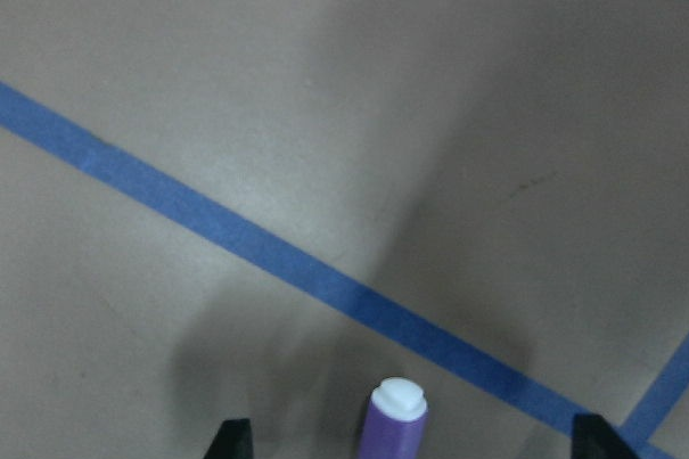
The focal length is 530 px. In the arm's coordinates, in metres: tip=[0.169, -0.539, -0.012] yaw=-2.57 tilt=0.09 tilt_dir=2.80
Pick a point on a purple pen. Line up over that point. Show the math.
Purple pen: pixel (399, 407)
Going straight down, the gripper lands at: (408, 428)
Offset right in the image ≈ -0.004 m
Offset up in the image ≈ 0.016 m
Image right, in the arm's axes = (cos(yaw), sin(yaw)) = (cos(-2.57), sin(-2.57)) = (-0.841, -0.541)
Image up, in the arm's axes = (-sin(yaw), cos(yaw)) = (0.541, -0.841)
Move = offset right · image right + offset up · image up = -0.004 · (-0.841, -0.541) + 0.016 · (0.541, -0.841) = (0.012, -0.011) m
Goal = tip + move = (0.169, -0.539) + (0.012, -0.011) = (0.181, -0.550) m
Distance to move = √(0.012² + (-0.011)²) = 0.016 m
Lined up before moving (within 0.02 m)? 0.016 < 0.02, so yes
